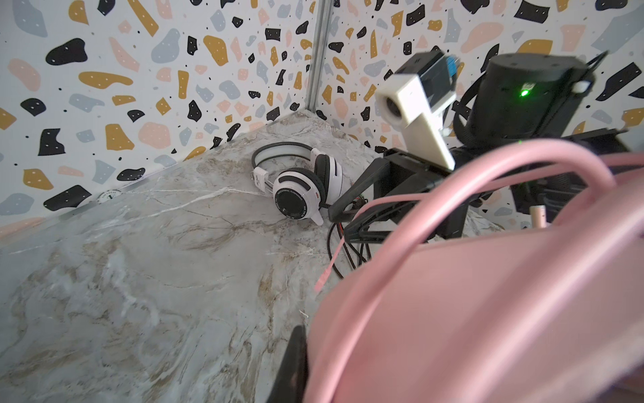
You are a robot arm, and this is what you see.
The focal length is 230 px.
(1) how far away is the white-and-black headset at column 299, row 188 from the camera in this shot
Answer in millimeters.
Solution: 403 mm
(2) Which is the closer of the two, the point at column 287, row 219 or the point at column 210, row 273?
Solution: the point at column 210, row 273
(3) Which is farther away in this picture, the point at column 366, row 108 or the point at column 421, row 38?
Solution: the point at column 366, row 108
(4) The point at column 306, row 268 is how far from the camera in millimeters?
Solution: 409 mm
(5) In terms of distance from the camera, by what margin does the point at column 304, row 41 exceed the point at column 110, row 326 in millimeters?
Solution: 340 mm
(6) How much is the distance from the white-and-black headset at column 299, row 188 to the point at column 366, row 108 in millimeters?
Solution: 446 mm
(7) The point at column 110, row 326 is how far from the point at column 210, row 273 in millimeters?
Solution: 132 mm
